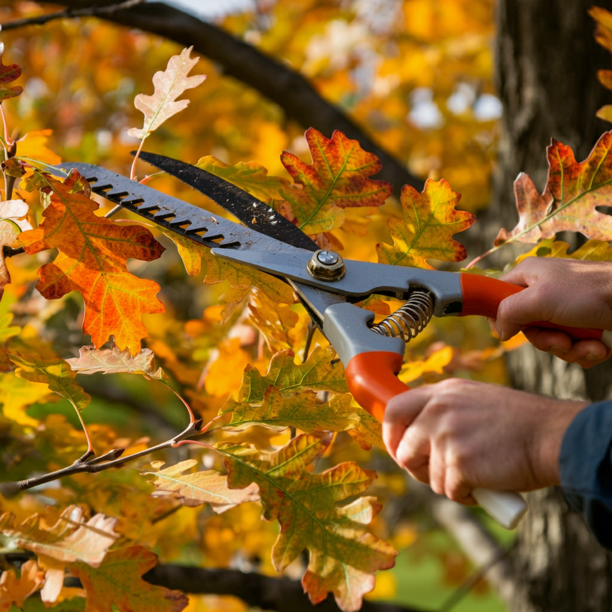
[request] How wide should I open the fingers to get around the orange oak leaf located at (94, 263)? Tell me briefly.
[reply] I'd say 2.8 inches.
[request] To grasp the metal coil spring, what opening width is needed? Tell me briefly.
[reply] Approximately 0.7 inches.
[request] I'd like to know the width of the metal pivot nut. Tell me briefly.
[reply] 0.9 inches, roughly.
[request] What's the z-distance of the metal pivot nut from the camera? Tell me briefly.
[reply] The metal pivot nut sits about 22.4 inches away.
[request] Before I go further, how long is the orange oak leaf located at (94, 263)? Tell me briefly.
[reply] Maybe 4.5 inches.
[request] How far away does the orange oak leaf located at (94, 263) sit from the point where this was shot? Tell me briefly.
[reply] The orange oak leaf located at (94, 263) sits about 22.1 inches away.
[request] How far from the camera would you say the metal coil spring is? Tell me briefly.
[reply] The depth is 21.4 inches.
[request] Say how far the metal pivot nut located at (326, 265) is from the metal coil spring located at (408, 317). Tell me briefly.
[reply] About 2.4 inches apart.
